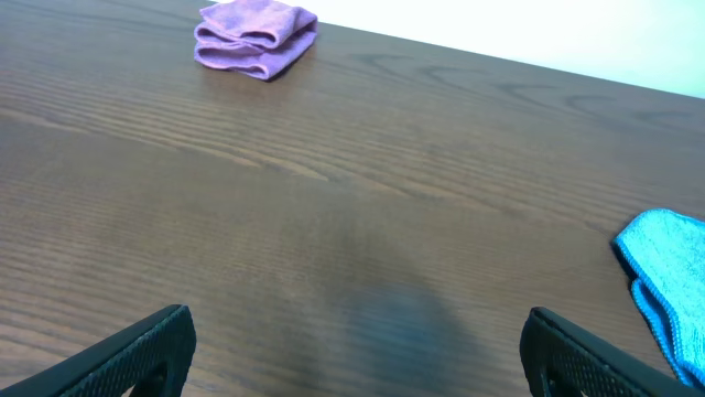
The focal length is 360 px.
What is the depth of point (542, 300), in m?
0.268
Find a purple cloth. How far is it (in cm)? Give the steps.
Pixel: (256, 33)
Edge pixels: (199, 24), (305, 48)
Apparent span = sqrt((305 - 199)^2 + (48 - 24)^2) = 109 px
True span: about 12.8 cm
Depth = focal length * true span / apparent span = 360 * 12.8 / 109 = 42.3 cm
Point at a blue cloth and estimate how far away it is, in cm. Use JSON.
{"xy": [659, 243], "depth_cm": 30.7}
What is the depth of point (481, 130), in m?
0.414
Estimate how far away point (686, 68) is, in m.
0.559
